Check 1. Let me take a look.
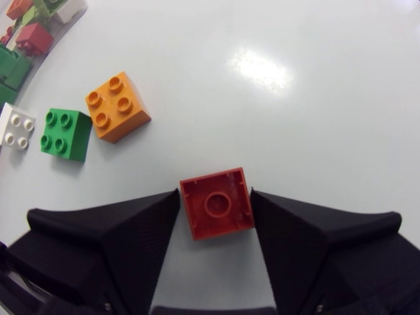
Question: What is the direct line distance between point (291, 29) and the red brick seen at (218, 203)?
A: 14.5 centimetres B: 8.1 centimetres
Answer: A: 14.5 centimetres

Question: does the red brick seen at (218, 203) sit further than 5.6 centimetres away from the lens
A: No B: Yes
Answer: B: Yes

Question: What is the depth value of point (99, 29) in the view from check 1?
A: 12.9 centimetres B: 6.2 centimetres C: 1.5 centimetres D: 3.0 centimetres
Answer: A: 12.9 centimetres

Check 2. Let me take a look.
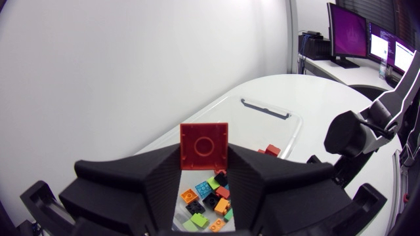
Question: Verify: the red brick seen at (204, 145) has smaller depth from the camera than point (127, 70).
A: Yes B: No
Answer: A: Yes

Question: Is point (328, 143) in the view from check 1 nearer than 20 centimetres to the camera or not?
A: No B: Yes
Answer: B: Yes

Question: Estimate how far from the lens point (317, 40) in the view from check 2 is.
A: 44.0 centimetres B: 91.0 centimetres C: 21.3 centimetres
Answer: B: 91.0 centimetres

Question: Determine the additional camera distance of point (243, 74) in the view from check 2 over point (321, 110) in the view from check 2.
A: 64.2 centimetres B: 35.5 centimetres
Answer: B: 35.5 centimetres

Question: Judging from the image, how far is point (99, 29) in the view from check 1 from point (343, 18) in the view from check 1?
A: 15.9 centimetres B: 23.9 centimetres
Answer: B: 23.9 centimetres

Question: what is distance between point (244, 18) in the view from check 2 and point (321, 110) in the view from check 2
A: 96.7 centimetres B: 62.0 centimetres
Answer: B: 62.0 centimetres

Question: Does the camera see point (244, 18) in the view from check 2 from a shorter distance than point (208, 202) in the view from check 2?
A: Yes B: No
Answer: B: No

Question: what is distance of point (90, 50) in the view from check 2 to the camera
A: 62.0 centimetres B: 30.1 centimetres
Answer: B: 30.1 centimetres

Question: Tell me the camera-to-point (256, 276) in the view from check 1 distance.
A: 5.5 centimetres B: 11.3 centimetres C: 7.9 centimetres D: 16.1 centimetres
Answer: B: 11.3 centimetres

